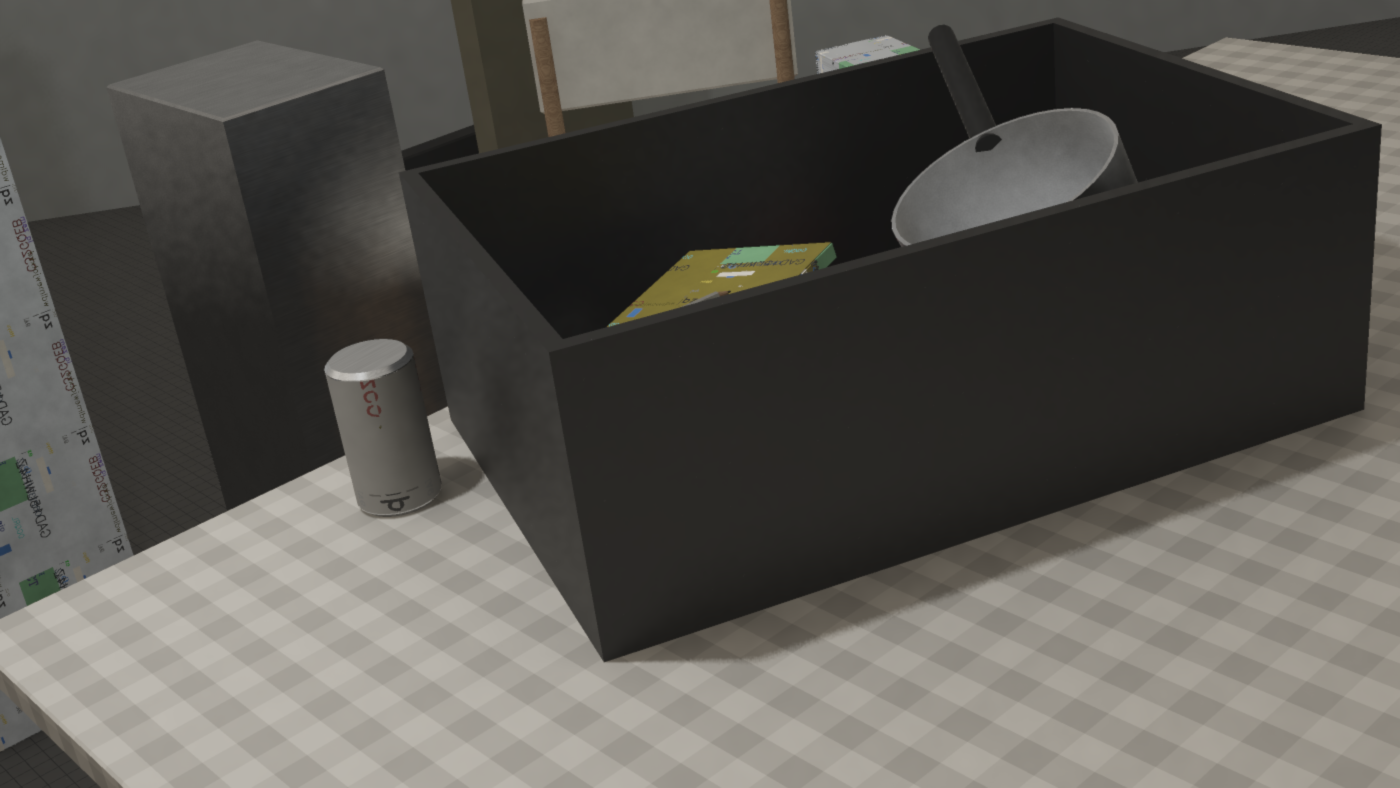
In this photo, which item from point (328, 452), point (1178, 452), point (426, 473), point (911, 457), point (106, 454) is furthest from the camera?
point (106, 454)

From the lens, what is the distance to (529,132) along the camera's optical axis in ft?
11.032

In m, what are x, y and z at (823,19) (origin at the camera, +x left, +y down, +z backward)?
(-0.347, -1.051, -4.705)

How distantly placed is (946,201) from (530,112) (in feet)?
7.191

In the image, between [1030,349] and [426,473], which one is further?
[426,473]

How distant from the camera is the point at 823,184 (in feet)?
4.736

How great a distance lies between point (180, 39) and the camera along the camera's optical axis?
4544 mm

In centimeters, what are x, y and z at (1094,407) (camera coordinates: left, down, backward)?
(-26.9, 0.9, -114.2)

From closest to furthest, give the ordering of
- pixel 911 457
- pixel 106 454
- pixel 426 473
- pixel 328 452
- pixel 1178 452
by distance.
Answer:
pixel 911 457
pixel 1178 452
pixel 426 473
pixel 328 452
pixel 106 454

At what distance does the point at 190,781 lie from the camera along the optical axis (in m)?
1.011

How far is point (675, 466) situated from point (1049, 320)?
270 mm

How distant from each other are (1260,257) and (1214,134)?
0.186 meters

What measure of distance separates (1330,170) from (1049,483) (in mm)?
285

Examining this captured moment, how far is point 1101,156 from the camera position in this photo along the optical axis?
1220 millimetres

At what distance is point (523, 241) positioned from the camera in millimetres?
1360

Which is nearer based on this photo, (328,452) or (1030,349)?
(1030,349)

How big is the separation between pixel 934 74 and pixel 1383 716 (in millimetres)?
706

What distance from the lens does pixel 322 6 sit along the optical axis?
454.6cm

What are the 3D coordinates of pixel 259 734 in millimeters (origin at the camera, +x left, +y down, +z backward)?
(275, 212, -1045)

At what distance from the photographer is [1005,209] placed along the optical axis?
4.209 feet

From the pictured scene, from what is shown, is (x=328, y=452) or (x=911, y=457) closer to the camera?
(x=911, y=457)

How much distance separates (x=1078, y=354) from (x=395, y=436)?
497 mm

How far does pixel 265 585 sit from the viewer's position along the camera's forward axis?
3.955ft
